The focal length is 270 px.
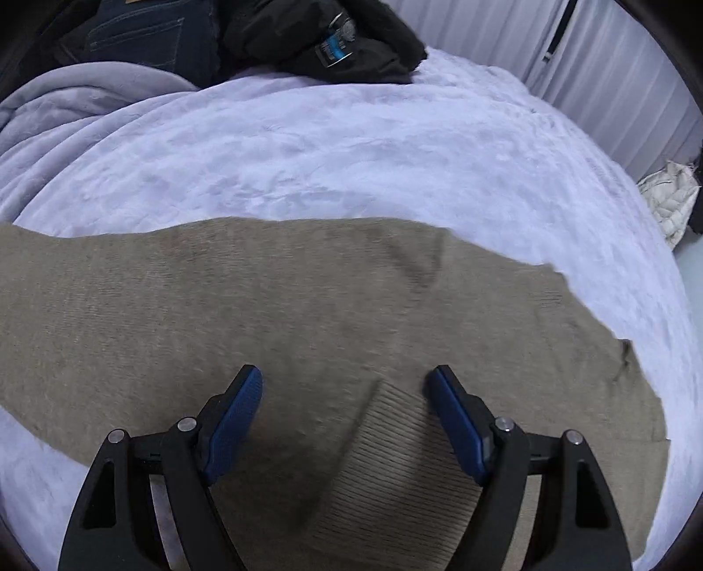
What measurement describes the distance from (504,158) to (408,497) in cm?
31.7

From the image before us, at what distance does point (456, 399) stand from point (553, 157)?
0.47m

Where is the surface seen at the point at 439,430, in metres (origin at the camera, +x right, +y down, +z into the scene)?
(0.042, 0.058, 0.103)

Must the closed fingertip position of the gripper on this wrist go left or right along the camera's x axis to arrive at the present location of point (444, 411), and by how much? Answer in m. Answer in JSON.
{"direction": "right", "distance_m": 0.038}

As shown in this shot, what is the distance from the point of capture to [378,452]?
3.85 inches

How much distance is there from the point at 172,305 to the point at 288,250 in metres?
0.07

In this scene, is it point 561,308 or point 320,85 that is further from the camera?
point 320,85

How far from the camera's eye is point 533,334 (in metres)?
0.13

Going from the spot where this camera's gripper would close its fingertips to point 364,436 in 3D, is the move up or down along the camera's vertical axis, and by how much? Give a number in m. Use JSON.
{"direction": "down", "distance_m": 0.020}

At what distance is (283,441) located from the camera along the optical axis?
0.10 meters

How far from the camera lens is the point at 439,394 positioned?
3.94 inches

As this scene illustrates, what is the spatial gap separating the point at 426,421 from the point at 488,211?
0.16m

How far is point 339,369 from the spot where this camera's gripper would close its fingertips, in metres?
0.02

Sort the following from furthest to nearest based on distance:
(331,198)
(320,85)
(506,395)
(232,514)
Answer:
(320,85)
(331,198)
(506,395)
(232,514)

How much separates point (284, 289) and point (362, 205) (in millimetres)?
80

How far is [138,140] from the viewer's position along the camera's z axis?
178 mm

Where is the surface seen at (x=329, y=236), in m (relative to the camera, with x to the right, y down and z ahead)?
(-0.008, -0.035, 0.145)

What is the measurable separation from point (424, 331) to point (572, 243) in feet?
0.69

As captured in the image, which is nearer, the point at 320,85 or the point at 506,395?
the point at 506,395

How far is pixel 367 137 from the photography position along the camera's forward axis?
0.705ft

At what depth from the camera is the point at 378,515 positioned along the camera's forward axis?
0.08m

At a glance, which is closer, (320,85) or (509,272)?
(509,272)

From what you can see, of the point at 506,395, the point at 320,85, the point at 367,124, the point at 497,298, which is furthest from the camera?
the point at 320,85

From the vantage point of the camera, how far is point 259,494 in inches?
3.37

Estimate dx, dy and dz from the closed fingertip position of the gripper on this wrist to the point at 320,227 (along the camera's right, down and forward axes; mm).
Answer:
(-15, -77, 19)

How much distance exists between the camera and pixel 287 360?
0.374ft

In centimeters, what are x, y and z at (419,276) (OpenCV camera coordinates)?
(3.8, -1.1, 13.2)
